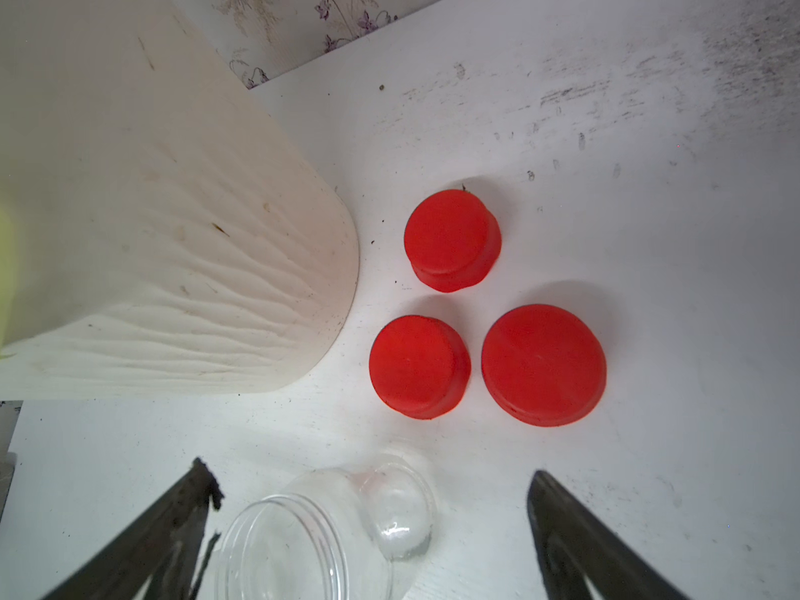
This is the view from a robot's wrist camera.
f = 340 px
For which would a laser rangefinder at the camera measure a longer light flight time: the jar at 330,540 or the red cap at 453,238? The red cap.
After trading the spots of the red cap at 453,238 and the jar, which way would the red cap at 453,238 have moved in the picture, left or right? Left.
If the jar's image x-coordinate (increasing rightward) were mistakenly reported using the red cap at 453,238's, would the value be too large or too small? Too large.
If a photographer sorted just the red cap at 453,238 and the jar into near and far layers, would the red cap at 453,238 go in the foreground or the background? The background.
